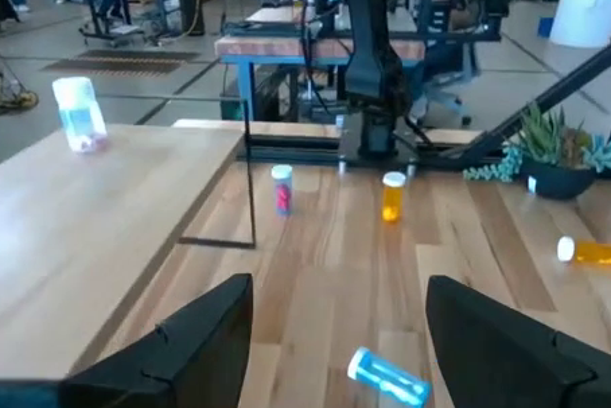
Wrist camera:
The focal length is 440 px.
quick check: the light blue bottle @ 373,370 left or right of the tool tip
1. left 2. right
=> 2
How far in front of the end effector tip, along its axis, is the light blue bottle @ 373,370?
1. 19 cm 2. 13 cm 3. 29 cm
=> 1
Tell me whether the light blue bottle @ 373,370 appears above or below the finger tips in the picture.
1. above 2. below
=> 2
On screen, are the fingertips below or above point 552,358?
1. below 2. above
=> 2
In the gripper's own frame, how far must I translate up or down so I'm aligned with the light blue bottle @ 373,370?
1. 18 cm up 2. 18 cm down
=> 2
